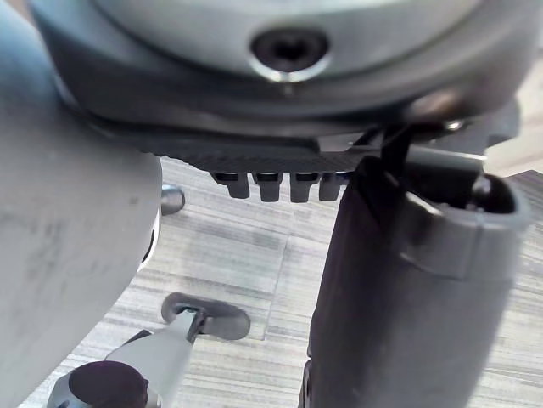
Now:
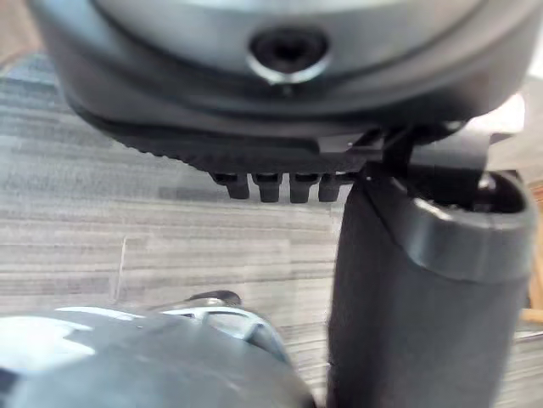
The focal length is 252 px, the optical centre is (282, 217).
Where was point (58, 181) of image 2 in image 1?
hidden
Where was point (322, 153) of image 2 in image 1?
on the gripper
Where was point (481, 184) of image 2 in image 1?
on the gripper
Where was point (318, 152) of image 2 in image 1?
on the gripper
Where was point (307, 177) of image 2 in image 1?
on the gripper
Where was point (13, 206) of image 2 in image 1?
hidden
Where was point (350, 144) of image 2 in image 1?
on the gripper
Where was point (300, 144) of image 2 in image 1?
on the gripper
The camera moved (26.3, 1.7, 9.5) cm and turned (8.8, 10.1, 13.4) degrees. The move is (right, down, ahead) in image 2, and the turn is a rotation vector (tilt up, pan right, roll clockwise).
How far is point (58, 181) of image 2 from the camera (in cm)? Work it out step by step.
In image 1: hidden, so can't triangulate
Depth: about 51.2 cm
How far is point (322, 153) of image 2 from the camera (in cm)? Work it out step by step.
In image 1: it moves with the camera, so can't triangulate
Depth: about 6.8 cm
